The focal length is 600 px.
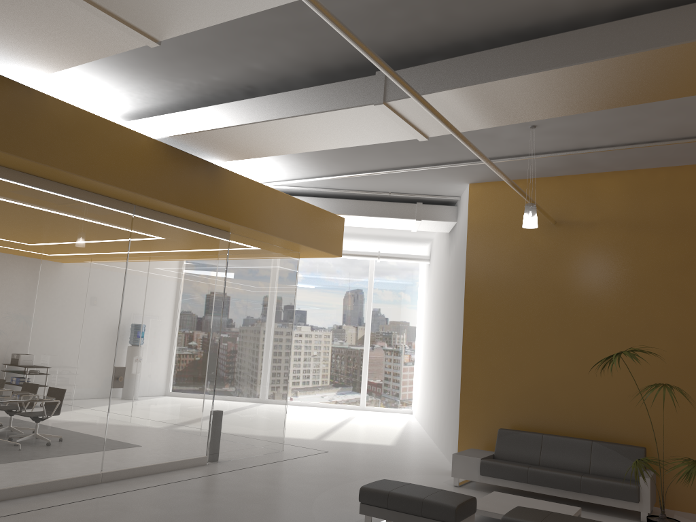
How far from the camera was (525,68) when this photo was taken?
493 cm

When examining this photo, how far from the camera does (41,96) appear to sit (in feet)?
19.2

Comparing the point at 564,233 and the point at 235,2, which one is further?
the point at 564,233

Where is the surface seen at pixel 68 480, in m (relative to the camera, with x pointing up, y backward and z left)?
(-2.39, -6.58, 3.05)

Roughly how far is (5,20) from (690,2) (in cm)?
531

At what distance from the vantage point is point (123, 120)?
7990 mm

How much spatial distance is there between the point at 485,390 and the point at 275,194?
4.32 meters

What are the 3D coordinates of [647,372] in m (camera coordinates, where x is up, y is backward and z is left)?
(-1.49, -8.01, -3.98)

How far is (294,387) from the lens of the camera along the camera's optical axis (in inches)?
681

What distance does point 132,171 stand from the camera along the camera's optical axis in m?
6.75

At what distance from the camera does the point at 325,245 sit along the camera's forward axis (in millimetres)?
10076

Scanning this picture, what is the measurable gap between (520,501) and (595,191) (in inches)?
176

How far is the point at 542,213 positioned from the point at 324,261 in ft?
33.0

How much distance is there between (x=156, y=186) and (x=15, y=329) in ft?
7.03

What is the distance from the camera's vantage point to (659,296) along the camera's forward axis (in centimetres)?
807

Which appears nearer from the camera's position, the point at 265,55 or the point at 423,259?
the point at 265,55

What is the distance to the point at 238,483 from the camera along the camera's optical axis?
7.38 meters

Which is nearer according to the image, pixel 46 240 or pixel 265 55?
pixel 265 55

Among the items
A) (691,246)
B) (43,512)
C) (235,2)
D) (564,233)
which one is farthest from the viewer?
(564,233)

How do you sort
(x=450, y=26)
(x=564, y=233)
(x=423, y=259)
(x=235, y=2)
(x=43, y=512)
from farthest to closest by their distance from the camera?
(x=423, y=259) > (x=564, y=233) > (x=43, y=512) > (x=450, y=26) > (x=235, y=2)

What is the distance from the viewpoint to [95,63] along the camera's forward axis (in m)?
6.34

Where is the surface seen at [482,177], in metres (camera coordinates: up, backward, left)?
(1.30, -9.35, -2.08)

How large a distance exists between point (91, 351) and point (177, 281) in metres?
1.50
